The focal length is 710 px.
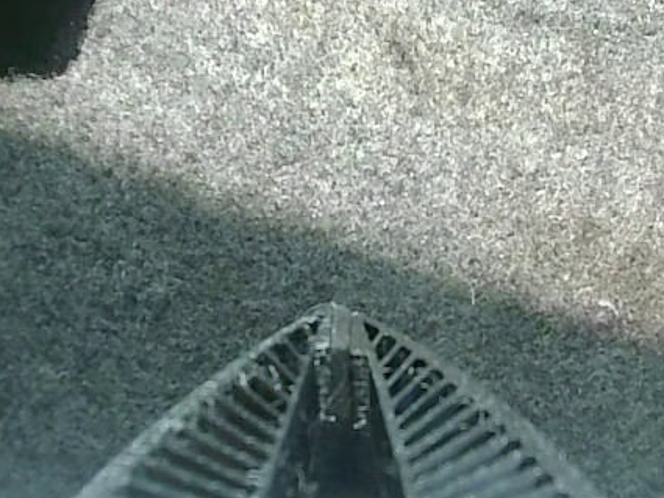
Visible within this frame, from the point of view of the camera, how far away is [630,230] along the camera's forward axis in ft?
0.474

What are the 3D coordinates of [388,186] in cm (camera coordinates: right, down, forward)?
(1.2, -1.3, 14.6)

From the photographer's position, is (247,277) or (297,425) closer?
(297,425)

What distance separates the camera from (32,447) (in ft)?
0.460

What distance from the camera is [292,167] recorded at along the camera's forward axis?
0.147 m

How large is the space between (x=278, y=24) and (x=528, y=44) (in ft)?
0.179

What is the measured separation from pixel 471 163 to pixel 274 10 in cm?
5.4

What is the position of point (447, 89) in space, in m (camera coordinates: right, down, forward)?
(0.025, -0.034, 0.149)

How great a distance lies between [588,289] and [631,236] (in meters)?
0.015

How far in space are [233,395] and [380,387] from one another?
22 millimetres

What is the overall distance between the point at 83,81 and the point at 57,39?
0.037ft

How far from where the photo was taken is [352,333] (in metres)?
0.122

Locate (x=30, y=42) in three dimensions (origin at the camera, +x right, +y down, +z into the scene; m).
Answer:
(-0.064, -0.044, 0.153)

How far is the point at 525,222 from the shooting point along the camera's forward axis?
145mm

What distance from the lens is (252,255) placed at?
0.145 meters

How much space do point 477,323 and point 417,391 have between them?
0.131 ft

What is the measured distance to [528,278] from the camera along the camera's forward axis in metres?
0.143

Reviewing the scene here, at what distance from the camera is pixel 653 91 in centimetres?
14.9

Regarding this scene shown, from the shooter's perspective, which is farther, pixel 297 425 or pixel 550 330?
pixel 550 330

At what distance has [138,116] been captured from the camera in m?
0.150
